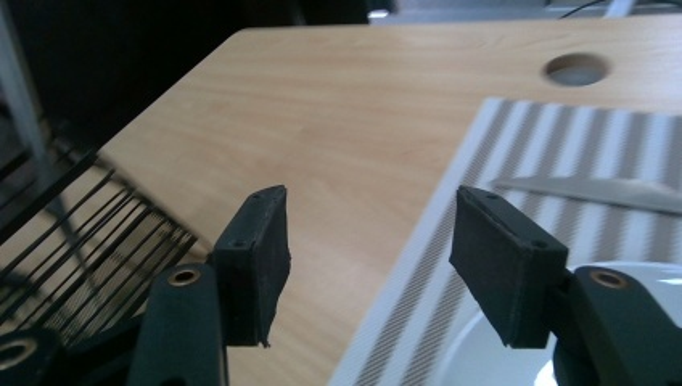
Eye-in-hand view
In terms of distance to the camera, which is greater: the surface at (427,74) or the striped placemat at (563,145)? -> the surface at (427,74)
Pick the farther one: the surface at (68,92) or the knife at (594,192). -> the surface at (68,92)
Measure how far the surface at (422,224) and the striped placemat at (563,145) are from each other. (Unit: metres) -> roughly 0.121 m
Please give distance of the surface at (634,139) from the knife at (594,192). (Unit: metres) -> roughly 0.058 m
